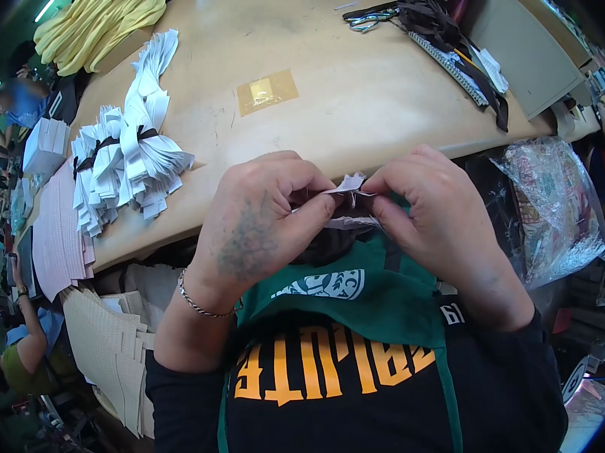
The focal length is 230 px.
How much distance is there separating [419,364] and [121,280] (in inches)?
26.69

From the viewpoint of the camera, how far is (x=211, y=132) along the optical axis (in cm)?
35.8

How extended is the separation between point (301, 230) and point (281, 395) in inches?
5.35

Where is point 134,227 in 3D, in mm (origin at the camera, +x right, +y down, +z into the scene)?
(-321, 1, 363)

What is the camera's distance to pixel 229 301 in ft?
0.463

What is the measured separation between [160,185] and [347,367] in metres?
0.395

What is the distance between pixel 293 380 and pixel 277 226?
13.1 cm

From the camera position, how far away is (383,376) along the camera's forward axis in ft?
0.513

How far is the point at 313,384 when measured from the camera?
0.158 m

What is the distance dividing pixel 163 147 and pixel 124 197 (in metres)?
0.110

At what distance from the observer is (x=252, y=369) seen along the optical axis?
0.573ft

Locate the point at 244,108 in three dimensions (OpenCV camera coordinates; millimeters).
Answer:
(-98, -201, 352)

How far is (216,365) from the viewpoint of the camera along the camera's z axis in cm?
18.7

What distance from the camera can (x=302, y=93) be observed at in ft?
1.125

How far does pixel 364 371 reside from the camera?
168mm

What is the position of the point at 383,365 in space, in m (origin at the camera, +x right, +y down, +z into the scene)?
(0.069, 0.117, 0.163)

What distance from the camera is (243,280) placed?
131 millimetres

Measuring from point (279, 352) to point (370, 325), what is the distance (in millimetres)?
88
